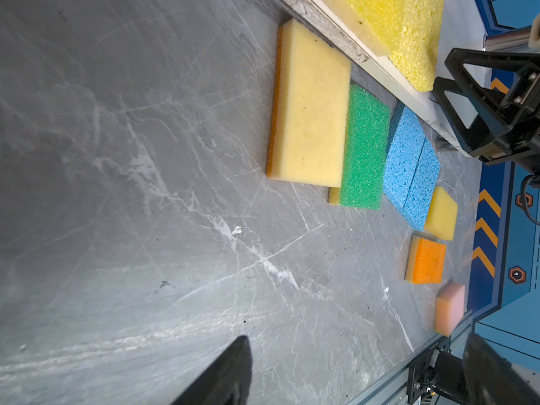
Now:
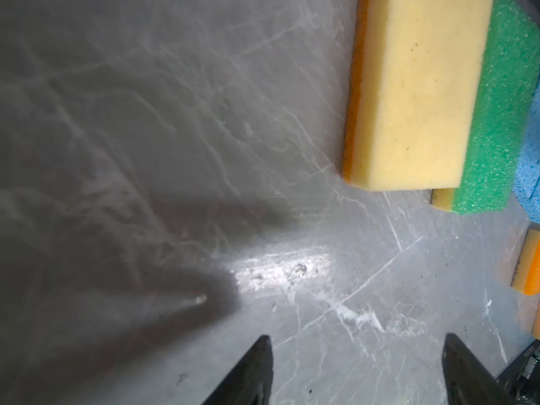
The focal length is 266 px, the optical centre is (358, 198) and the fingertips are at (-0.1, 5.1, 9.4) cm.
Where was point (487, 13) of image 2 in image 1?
[346, 95]
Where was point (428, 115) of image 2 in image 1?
[314, 142]
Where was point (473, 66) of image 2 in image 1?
[340, 120]
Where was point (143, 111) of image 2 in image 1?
[163, 129]
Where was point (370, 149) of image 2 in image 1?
[281, 157]
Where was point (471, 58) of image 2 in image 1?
[339, 116]
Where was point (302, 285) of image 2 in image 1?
[241, 239]
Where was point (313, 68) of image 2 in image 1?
[249, 116]
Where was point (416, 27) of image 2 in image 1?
[304, 99]
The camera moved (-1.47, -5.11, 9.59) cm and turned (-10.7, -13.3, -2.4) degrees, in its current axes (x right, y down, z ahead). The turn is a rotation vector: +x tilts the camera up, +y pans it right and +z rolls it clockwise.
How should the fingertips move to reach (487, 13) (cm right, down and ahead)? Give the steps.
Match in image 1: (346, 95)
Lens distortion: small
Corrected for the turn = (346, 95) rotated by (10.7, 13.3, 2.4) degrees = (416, 31)
Parallax in x = 416 - 487 = -71 px
Pixels from centre = 416 - 358 = 58 px
Depth = (focal length * move right - pixels from centre * move ahead) / parallax = (266 * (-1.47) - 58 * 9.59) / (-71) = (-391.02 - 556.22) / (-71) = -947.24 / (-71) = 13.3 cm
Right of the camera: about 6.5 cm
Down from the camera: about -8.7 cm
Offset = (right, down, depth) - fingertips = (6.5, -8.7, 13.3) - (-0.1, 5.1, 9.4) = (6.6, -13.8, 3.9) cm
Between the fingers? no
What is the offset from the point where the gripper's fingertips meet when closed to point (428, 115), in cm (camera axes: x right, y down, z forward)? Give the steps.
Match in image 1: (314, 142)
Lens distortion: small
Corrected for the turn = (314, 142) rotated by (10.7, 13.3, 2.4) degrees = (379, 87)
Parallax in x = 379 - 428 = -49 px
Pixels from centre = 379 - 358 = 21 px
Depth = (focal length * move right - pixels from centre * move ahead) / parallax = (266 * (-1.47) - 21 * 9.59) / (-49) = (-391.02 - 201.39) / (-49) = -592.41 / (-49) = 12.1 cm
Right of the camera: about 3.2 cm
Down from the camera: about -3.6 cm
Offset = (right, down, depth) - fingertips = (3.2, -3.6, 12.1) - (-0.1, 5.1, 9.4) = (3.3, -8.7, 2.7) cm
Between the fingers? no
